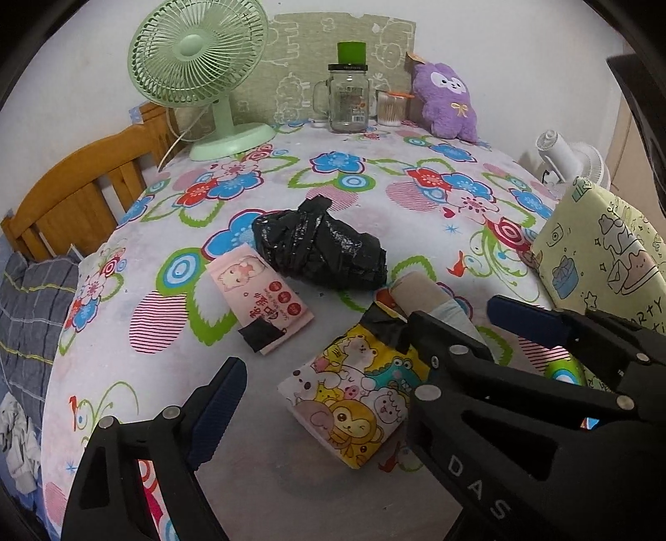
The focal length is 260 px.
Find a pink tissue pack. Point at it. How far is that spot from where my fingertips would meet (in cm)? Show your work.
Where the fingertips would meet: pixel (335, 357), depth ~ 13.1 cm
Pink tissue pack: pixel (260, 298), depth ~ 15.8 cm
Forward = object depth - fingertip depth = 15.8 - 13.1 = 2.7 cm
Right of the fingertips ~ -4.7 cm
Down from the fingertips ~ -3.0 cm
Straight-line distance = sqrt(forward**2 + right**2 + down**2) = sqrt(2.7**2 + (-4.7)**2 + (-3.0)**2) = 6.2 cm
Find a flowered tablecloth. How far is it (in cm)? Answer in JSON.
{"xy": [354, 179], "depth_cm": 27.9}
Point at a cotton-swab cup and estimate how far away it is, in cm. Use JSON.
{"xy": [391, 108], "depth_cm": 43.3}
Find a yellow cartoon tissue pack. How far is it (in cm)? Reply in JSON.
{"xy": [354, 393], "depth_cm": 10.5}
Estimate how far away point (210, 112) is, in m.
0.42
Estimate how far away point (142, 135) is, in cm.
37.5
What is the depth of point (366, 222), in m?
0.22
